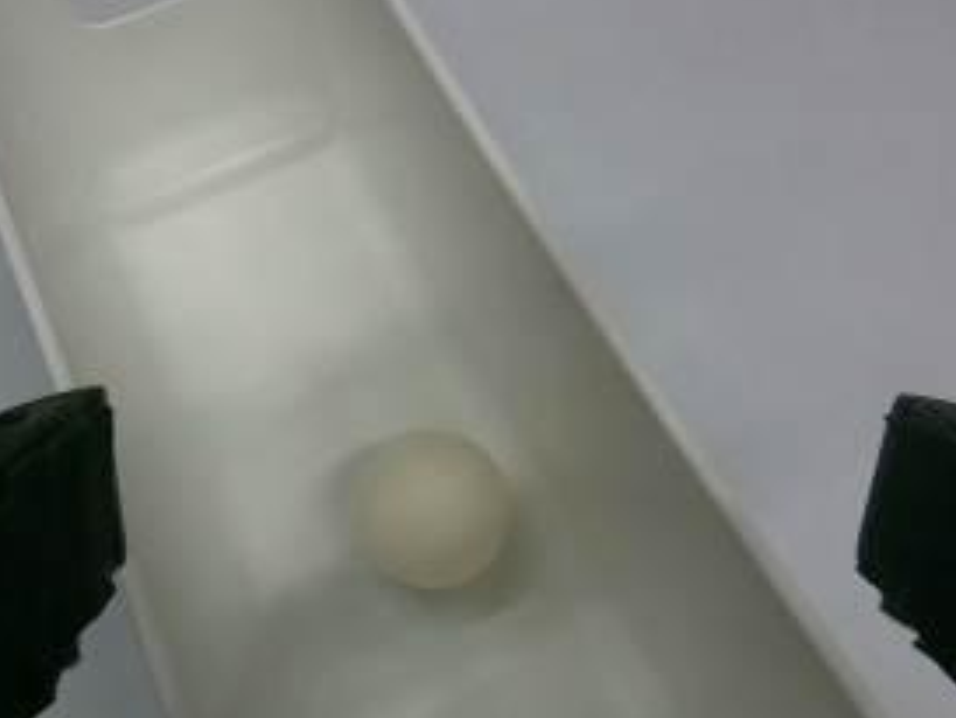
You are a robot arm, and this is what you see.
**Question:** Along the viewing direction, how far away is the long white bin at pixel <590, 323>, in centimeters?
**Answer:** 14.0 centimeters

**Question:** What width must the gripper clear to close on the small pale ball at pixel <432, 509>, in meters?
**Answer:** 0.040 meters

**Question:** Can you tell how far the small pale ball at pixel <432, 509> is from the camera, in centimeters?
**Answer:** 19.2 centimeters

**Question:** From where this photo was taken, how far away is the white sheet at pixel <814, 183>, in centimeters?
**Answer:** 25.5 centimeters

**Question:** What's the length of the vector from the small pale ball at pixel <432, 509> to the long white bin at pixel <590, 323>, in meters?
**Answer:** 0.072 meters

